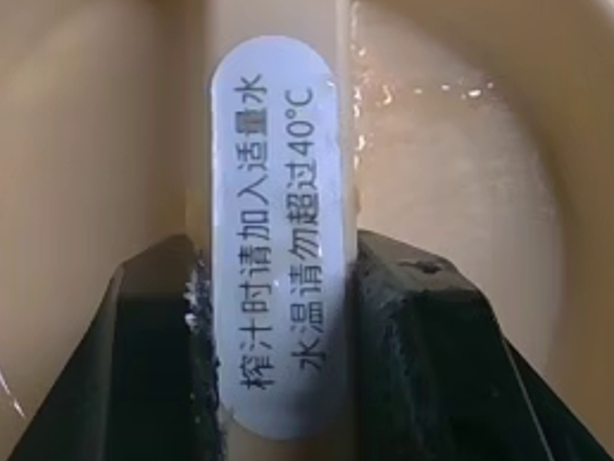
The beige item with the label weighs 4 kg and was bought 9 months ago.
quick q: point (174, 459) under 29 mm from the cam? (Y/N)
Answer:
N
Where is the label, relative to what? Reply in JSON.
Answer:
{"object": "white label", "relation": "on", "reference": "beige bar"}
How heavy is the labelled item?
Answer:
It weighs 4 kg.
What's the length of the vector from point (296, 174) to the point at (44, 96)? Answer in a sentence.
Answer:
Measured point to point, point (296, 174) and the point at (44, 96) are 38 mm apart.
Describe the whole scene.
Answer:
A close-up view shows a beige bar running up the middle of the picture, with a rounded white label printed in Chinese. Dark gripper jaws sit on both sides of it, near the bottom. Behind it is a rounded beige surface with some shiny, wet-looking spots.
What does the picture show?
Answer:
Two dark gripper jaws on either side of a beige bar that has a white label with Chinese text.
